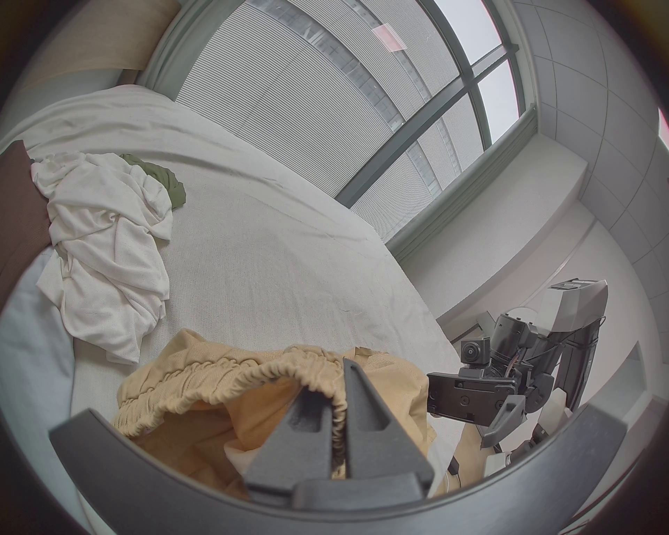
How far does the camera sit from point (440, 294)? Somewhere near 1739 millimetres.
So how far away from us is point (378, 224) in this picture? Roughly 1674 millimetres.
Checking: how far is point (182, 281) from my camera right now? 185 millimetres, roughly.
